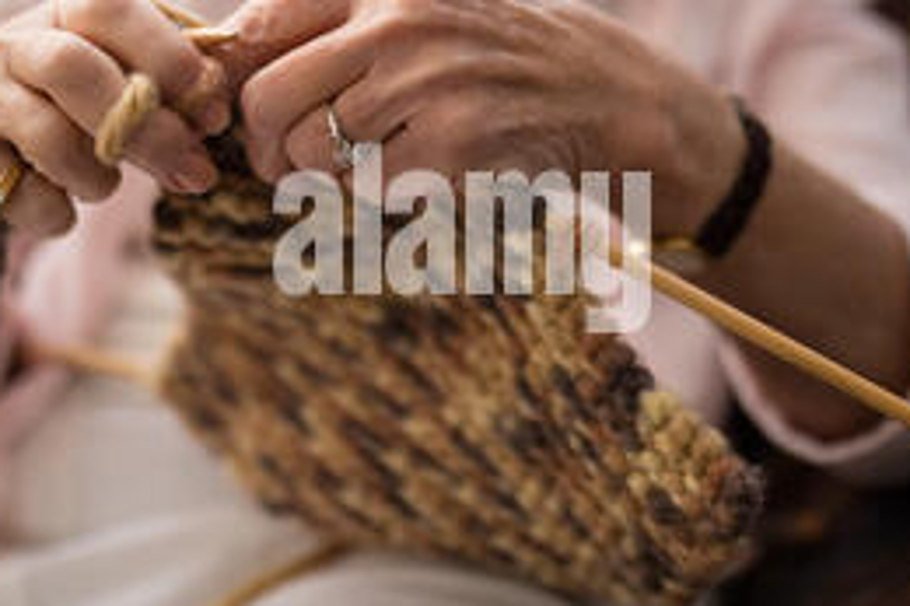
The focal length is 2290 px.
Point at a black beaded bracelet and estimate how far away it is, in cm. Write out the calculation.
Position in the image: (740, 190)
Edges: (715, 253), (761, 124)
Span in the image = √((761 − 715)² + (253 − 124)²) = 137 px
Actual span ≈ 5.0 cm
Depth = focal length × actual span ÷ span in the image = 2290 × 5.0 ÷ 137 = 83.6 cm
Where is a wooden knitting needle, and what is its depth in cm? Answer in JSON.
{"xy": [838, 376], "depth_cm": 76.1}
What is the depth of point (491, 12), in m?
0.768
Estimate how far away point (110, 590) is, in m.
0.936
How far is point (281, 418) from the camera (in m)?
0.893
